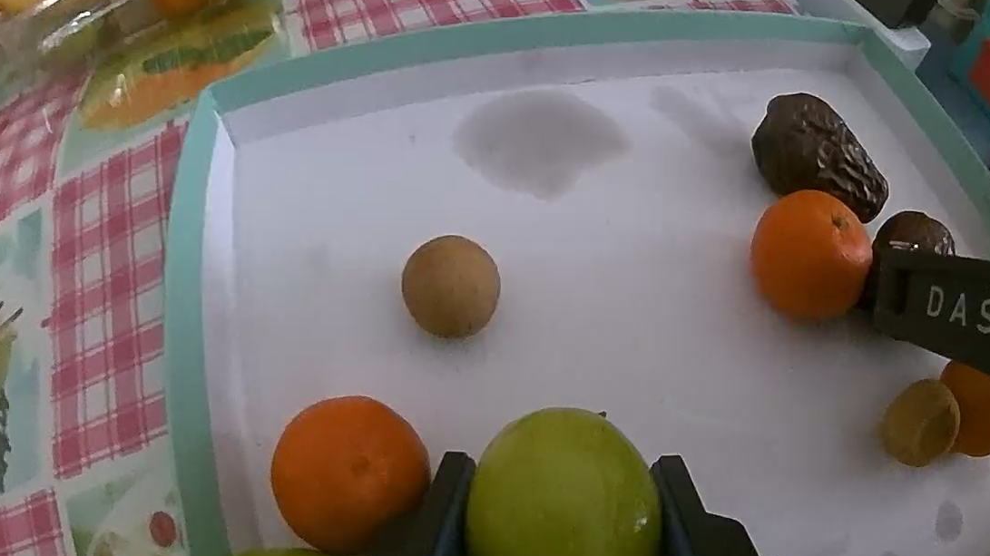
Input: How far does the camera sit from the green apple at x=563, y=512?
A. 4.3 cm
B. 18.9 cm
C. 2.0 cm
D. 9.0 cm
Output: D. 9.0 cm
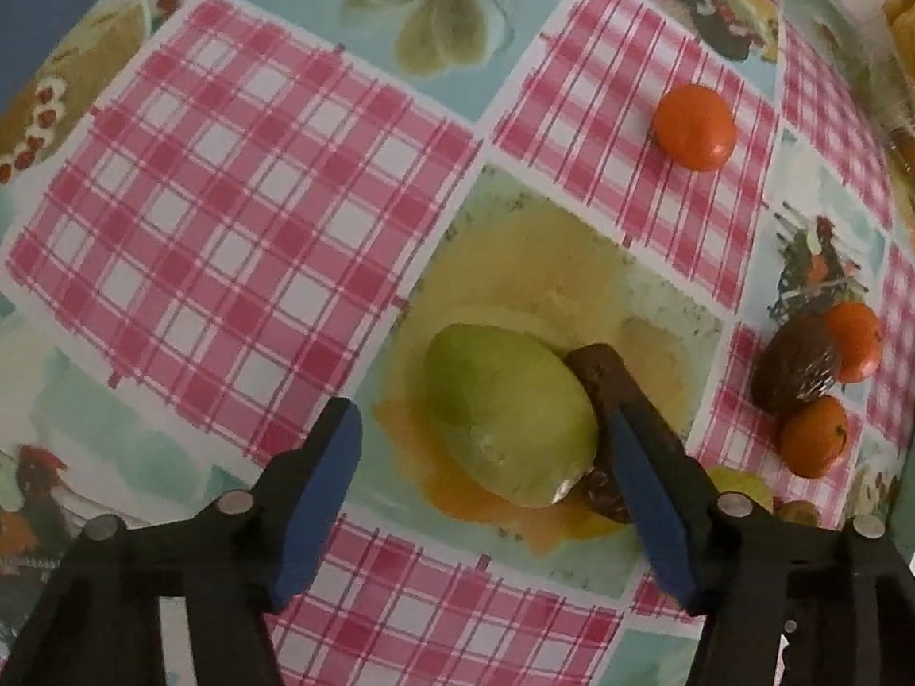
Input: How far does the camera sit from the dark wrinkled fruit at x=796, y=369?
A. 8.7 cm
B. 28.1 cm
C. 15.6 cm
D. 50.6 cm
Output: C. 15.6 cm
